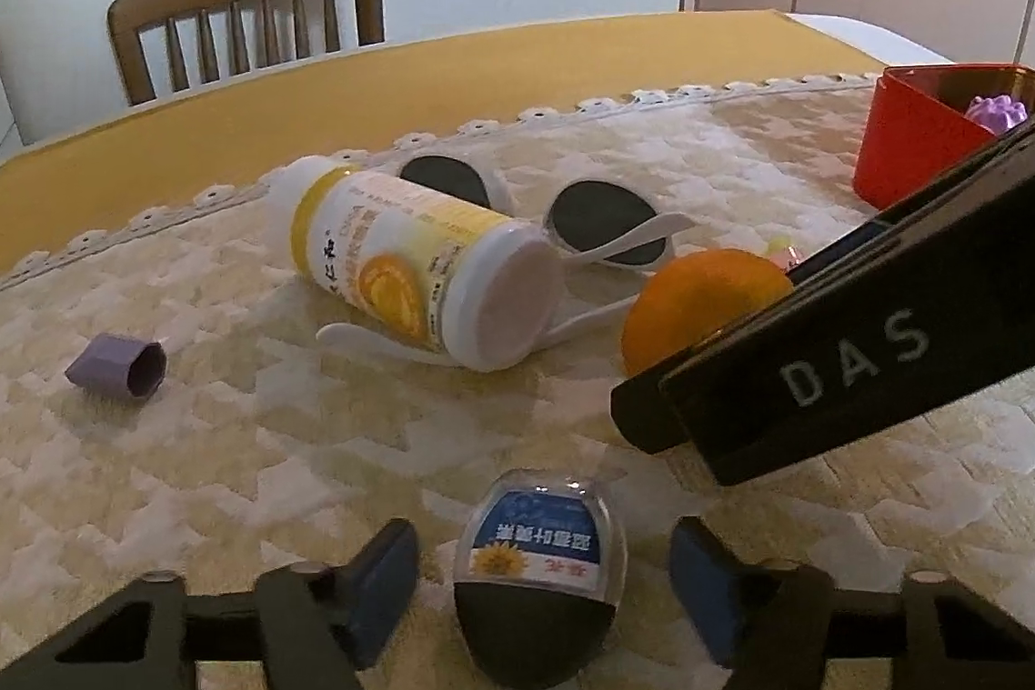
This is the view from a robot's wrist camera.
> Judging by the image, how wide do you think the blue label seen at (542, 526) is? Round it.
3 cm, roughly.
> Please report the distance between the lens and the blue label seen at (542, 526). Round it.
Depth: 15 cm.
